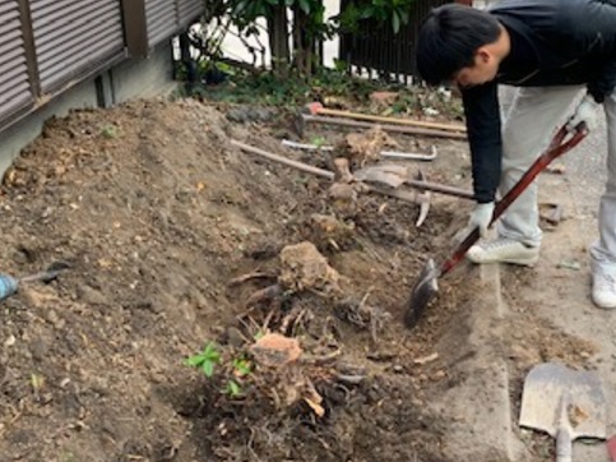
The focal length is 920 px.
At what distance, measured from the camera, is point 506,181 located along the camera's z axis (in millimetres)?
4342

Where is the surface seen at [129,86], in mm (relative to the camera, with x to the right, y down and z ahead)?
(-1136, -923, 5952)

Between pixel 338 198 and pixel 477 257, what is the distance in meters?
0.99

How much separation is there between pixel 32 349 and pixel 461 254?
6.45 feet

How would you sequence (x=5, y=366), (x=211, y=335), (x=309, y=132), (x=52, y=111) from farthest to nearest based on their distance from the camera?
(x=309, y=132)
(x=52, y=111)
(x=211, y=335)
(x=5, y=366)

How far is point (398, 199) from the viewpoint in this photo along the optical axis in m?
5.18

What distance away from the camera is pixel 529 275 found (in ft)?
14.2

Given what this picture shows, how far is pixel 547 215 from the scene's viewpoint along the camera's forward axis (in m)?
4.93

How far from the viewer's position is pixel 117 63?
17.6 feet

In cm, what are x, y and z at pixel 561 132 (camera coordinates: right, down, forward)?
(113, -44, 404)

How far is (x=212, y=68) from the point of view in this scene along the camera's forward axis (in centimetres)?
706

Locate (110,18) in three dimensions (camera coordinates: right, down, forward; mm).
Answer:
(-1105, -1191, 5246)

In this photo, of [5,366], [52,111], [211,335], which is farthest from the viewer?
[52,111]

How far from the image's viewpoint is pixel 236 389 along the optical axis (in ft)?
10.9

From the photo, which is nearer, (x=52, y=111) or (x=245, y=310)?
(x=245, y=310)

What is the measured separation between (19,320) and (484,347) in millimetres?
1749

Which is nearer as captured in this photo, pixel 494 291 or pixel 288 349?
pixel 288 349

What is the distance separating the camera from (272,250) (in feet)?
14.5

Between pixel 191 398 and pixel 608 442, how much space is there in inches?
58.7

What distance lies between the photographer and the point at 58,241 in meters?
3.84

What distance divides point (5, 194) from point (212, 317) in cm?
117

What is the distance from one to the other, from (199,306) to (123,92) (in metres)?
2.35

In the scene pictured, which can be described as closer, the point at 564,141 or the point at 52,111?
the point at 564,141
